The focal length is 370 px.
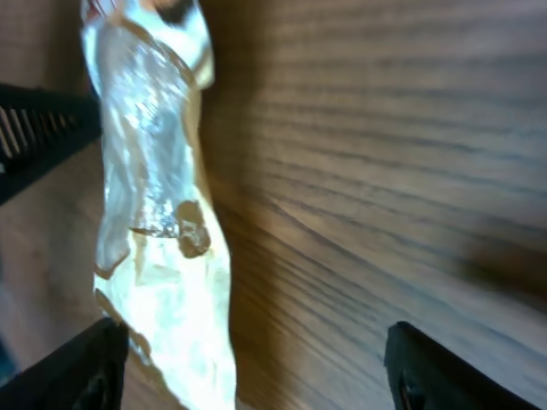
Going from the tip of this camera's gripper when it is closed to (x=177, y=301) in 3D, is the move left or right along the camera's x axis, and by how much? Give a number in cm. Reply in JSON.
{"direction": "left", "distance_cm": 3.8}

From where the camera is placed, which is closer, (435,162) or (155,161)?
(435,162)

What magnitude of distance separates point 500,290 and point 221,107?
4.80 inches

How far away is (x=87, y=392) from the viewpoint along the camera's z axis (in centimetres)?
7.1

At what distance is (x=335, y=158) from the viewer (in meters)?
0.129

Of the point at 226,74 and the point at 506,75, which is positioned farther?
the point at 226,74

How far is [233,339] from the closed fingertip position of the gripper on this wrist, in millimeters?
97

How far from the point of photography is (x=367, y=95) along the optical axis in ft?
0.385

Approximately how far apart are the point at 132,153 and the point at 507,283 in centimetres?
13.7

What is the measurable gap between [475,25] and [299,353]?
132 mm

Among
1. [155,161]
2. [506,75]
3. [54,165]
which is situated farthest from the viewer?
[54,165]

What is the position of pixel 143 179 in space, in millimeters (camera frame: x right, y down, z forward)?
(-54, -11, 150)

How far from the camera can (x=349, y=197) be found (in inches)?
5.05

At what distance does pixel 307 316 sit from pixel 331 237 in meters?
0.037

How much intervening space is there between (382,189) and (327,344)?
0.220 ft

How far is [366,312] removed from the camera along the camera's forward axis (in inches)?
5.20

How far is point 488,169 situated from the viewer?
0.100 meters

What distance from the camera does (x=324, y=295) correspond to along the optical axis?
143 millimetres

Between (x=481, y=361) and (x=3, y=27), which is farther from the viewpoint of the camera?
(x=3, y=27)

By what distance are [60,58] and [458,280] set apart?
0.909 ft

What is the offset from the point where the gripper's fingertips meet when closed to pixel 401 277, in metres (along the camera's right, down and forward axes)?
(0.044, -0.011, 0.027)

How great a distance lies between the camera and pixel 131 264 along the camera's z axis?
6.37 inches

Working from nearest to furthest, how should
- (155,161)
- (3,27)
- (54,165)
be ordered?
(155,161) → (54,165) → (3,27)

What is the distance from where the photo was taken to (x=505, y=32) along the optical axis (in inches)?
3.62

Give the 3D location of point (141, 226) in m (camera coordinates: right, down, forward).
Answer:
(-0.056, 0.009, 0.156)

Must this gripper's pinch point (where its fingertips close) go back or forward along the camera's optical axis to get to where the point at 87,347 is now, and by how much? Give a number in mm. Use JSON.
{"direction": "back", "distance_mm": 23}

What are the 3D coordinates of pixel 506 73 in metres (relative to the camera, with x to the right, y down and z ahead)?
(0.058, -0.033, 0.093)
